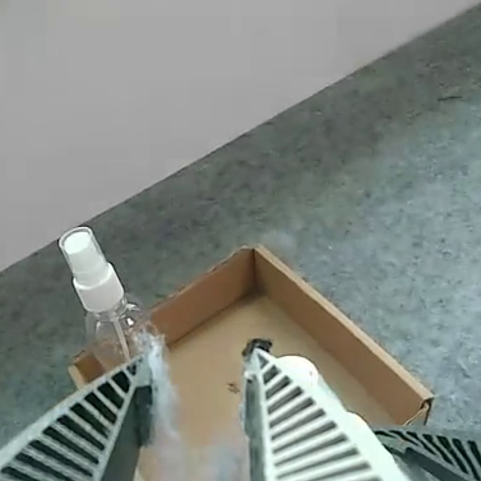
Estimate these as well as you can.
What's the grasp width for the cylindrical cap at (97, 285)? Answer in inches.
My estimate is 0.7 inches.

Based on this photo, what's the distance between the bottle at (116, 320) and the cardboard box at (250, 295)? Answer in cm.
About 13.5 centimeters apart.

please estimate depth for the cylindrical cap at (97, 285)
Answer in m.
0.290 meters or so.

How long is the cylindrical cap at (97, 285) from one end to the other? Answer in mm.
That's around 45 millimeters.

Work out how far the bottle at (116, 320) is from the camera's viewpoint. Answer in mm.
Roughly 316 millimeters.

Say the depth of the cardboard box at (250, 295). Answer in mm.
417 millimeters from the camera.

